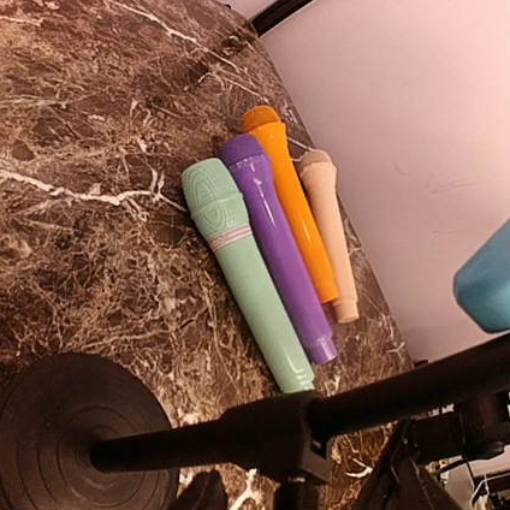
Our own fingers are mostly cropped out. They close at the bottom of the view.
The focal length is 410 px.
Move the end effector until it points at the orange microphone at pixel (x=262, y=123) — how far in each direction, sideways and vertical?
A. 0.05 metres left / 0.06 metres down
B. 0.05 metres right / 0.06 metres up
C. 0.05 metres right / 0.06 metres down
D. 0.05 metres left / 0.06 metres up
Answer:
D.
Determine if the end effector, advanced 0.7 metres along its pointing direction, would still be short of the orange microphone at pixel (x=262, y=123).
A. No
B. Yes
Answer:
A.
